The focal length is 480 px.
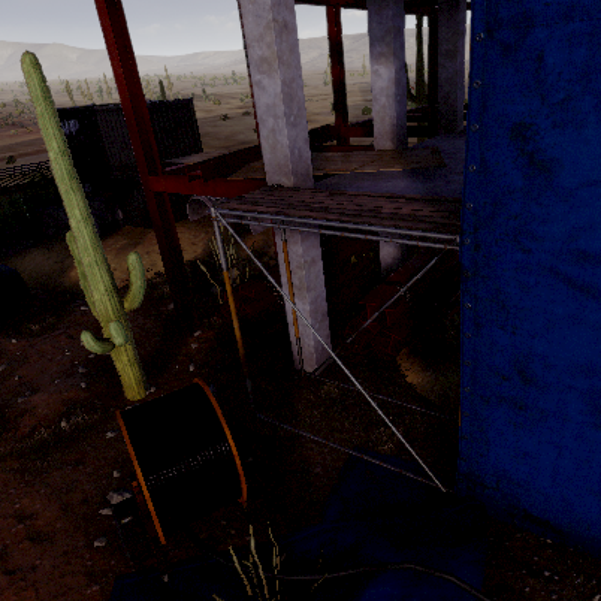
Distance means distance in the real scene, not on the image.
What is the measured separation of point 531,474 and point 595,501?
0.75 m

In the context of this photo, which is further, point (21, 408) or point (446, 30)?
point (446, 30)

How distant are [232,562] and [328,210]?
187 inches

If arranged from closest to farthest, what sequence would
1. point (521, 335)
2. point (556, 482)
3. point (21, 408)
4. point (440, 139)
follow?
1. point (521, 335)
2. point (556, 482)
3. point (21, 408)
4. point (440, 139)

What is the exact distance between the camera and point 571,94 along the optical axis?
388cm

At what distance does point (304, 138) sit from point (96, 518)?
6.92 m

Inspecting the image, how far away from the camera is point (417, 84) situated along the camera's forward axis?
91.1 ft

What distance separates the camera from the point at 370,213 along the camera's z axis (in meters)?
6.18

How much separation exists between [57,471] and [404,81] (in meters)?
10.6

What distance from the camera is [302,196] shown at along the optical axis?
7442mm

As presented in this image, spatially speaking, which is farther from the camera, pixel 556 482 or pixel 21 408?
pixel 21 408

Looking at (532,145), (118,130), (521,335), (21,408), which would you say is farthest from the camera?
(118,130)

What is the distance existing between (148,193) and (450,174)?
670 centimetres

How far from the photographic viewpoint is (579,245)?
432 centimetres

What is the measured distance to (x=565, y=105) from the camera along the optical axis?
394 cm

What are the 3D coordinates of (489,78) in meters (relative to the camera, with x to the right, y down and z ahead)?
(1.76, -2.06, 4.24)

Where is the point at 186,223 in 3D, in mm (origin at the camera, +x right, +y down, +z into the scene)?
(-4598, -3199, 20354)

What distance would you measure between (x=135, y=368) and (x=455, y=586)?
709 centimetres

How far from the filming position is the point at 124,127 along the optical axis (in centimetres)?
1887

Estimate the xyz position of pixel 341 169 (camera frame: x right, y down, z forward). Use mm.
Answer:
(842, -2570, 9306)

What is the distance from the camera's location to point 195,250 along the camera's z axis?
17.7 meters

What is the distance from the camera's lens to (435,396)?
28.5ft

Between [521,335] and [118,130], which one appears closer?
[521,335]
